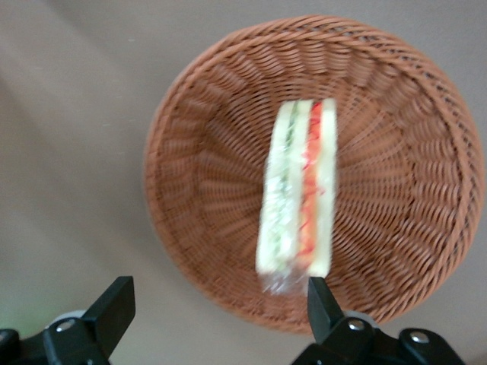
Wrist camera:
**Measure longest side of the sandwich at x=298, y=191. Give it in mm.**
154 mm

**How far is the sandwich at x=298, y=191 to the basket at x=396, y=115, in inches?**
5 in

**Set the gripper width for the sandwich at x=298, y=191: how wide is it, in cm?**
5 cm

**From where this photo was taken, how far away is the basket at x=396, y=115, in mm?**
259 mm

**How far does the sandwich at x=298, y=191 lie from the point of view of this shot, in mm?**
215 mm

